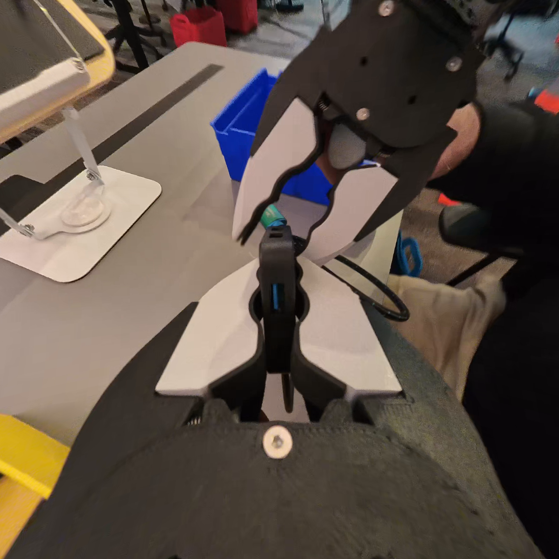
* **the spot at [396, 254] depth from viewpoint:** 0.909 metres
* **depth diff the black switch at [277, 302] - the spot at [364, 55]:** -0.025 metres
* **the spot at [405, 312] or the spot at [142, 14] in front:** The spot at [405, 312]
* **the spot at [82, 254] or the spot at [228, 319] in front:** The spot at [228, 319]
